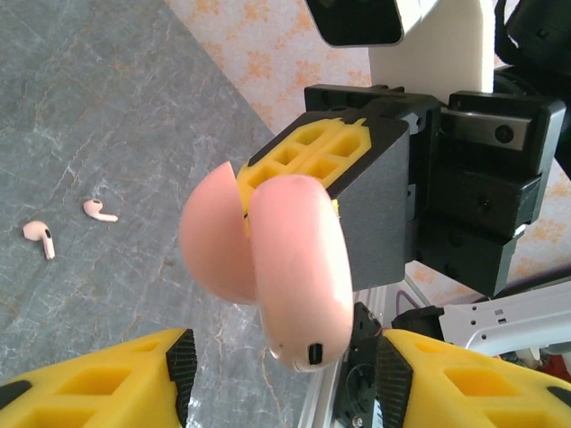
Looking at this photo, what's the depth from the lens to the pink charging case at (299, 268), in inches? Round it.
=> 3
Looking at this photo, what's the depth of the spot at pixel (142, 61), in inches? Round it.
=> 19
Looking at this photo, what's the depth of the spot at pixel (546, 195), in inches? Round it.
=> 25
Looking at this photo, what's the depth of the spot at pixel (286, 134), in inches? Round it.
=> 5
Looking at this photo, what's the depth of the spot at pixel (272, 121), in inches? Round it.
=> 28
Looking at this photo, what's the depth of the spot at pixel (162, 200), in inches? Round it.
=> 16
